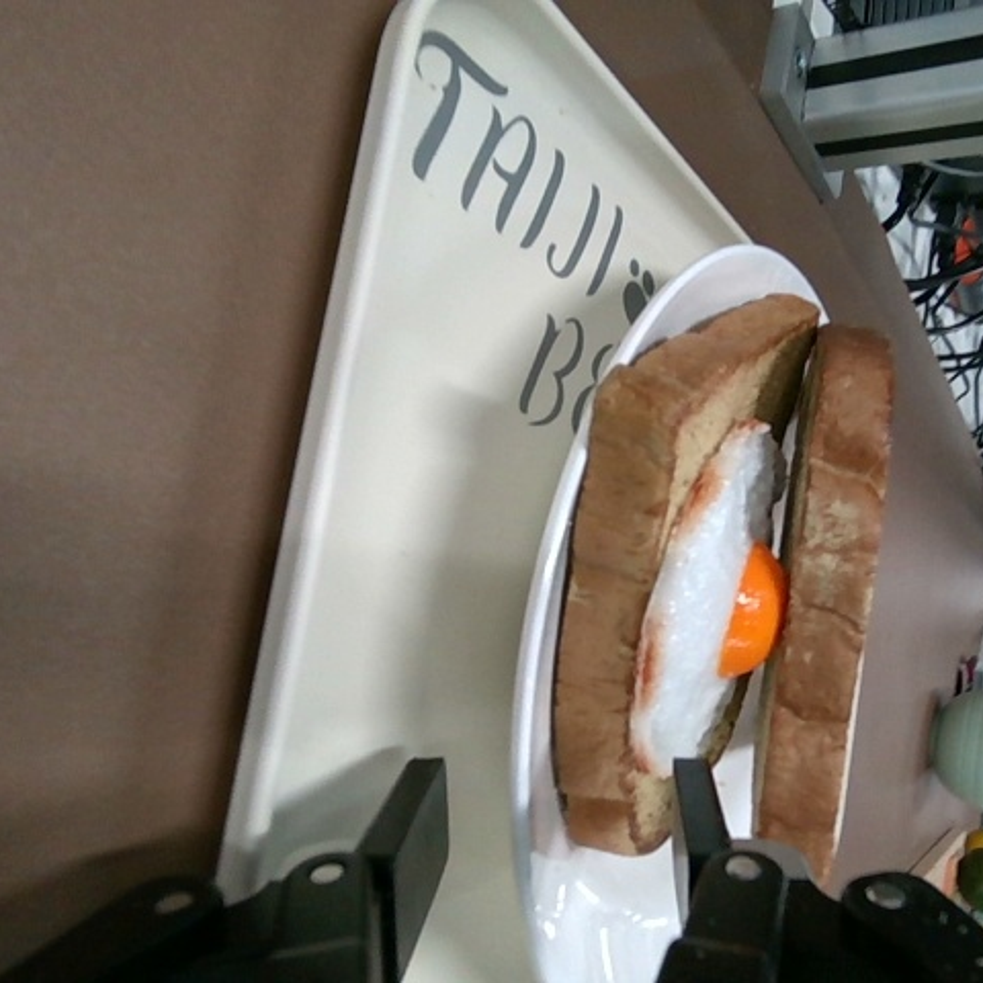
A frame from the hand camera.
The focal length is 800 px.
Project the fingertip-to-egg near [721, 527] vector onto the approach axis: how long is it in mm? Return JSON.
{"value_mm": 13}
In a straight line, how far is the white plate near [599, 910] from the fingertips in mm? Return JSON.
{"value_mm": 60}
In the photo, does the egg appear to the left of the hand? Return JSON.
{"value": false}
